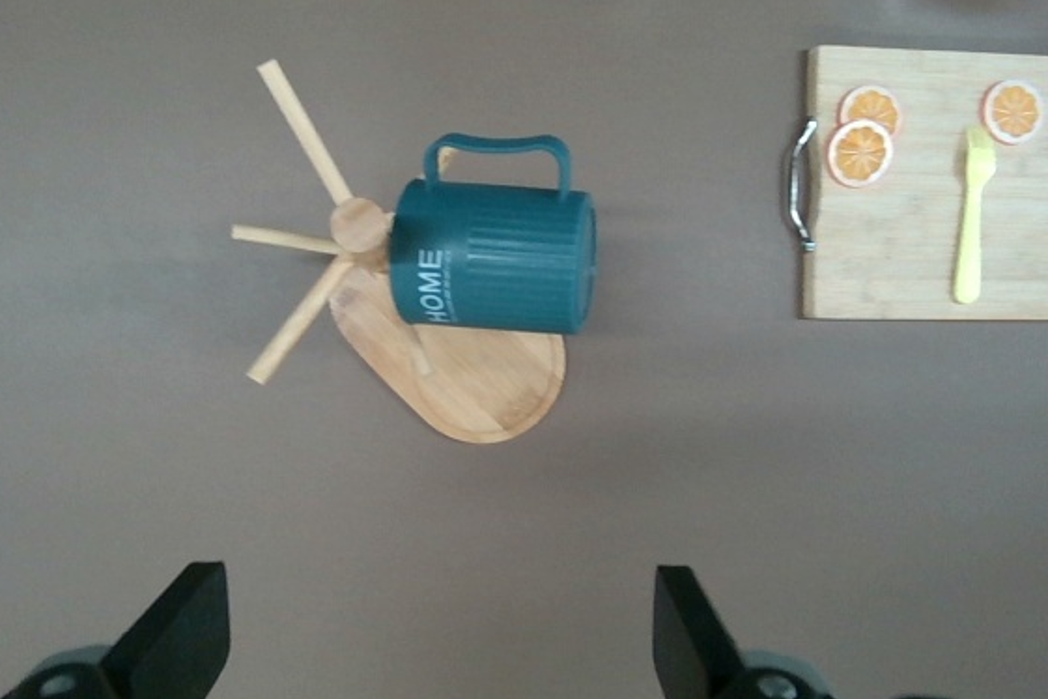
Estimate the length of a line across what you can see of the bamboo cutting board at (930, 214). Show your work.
True span ≈ 23.9 cm
Opposite edges: (930, 51), (930, 320)
Span in pixels = 320 - 51 = 269 px
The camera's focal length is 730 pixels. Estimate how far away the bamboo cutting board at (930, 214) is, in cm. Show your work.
Depth = focal length * true span / span in pixels = 730 * 23.9 / 269 = 64.9 cm
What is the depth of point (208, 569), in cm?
14.9
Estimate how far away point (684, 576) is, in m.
0.14
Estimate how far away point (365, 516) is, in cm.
61.0
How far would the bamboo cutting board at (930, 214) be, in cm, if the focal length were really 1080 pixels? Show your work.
Depth = focal length * true span / span in pixels = 1080 * 23.9 / 269 = 96.0 cm
